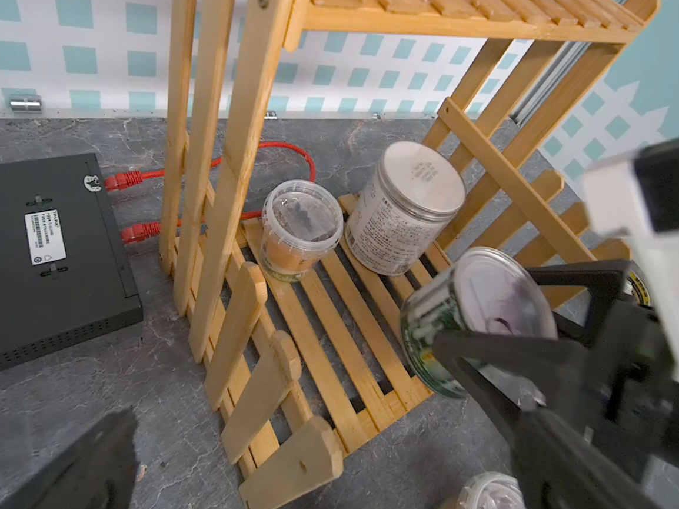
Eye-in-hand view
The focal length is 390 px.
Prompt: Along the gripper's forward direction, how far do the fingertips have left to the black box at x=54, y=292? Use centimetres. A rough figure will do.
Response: about 17 cm

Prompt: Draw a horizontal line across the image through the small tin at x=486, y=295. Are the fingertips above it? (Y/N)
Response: N

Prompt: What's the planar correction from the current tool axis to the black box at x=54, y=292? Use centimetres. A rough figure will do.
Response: left 19 cm; down 9 cm

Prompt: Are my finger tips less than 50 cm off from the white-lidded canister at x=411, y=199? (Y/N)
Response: Y

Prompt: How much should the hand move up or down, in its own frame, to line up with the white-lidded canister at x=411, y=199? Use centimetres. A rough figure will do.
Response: down 5 cm

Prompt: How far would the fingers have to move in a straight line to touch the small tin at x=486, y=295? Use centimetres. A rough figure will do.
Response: about 17 cm

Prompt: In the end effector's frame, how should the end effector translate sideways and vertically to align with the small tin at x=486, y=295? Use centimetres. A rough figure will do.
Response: right 10 cm; down 6 cm

